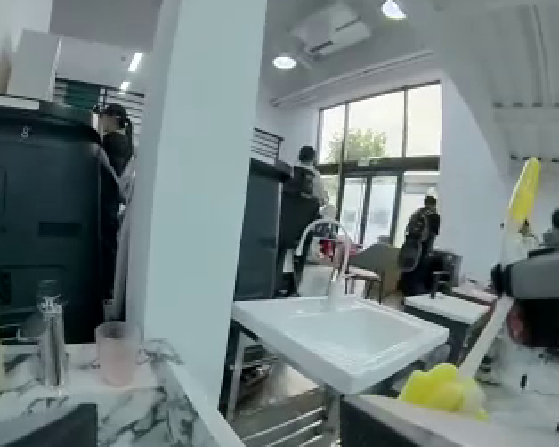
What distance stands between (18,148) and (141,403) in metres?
0.669

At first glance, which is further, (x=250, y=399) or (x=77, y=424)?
(x=250, y=399)

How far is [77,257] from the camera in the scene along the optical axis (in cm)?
60.7

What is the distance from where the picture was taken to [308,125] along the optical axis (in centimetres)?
714.9

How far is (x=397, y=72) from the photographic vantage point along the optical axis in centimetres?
514.7

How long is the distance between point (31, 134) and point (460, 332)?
1.960m

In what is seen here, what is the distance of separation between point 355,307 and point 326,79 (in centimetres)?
581.8

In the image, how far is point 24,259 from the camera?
1.586ft

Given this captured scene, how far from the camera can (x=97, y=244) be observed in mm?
685

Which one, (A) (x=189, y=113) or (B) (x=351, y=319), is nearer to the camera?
(A) (x=189, y=113)

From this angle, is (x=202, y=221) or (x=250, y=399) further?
(x=250, y=399)

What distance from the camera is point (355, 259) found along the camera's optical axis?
2.953m

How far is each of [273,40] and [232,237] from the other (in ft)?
19.129

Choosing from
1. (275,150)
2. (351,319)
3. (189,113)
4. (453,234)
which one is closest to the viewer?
(189,113)

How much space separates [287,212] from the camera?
164.8cm

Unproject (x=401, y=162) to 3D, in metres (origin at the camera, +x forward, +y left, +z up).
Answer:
(5.451, -2.439, 1.237)

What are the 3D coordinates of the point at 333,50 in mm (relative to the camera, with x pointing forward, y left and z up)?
(5374, -1222, 3554)

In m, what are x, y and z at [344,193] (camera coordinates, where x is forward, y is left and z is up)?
(6.422, -1.500, 0.708)

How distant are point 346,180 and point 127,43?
529.5 centimetres

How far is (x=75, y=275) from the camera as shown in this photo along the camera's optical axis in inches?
23.64

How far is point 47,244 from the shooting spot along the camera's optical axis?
1.755 ft

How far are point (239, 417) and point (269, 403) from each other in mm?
185

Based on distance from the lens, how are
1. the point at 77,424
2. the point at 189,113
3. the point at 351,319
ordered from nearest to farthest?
1. the point at 77,424
2. the point at 189,113
3. the point at 351,319
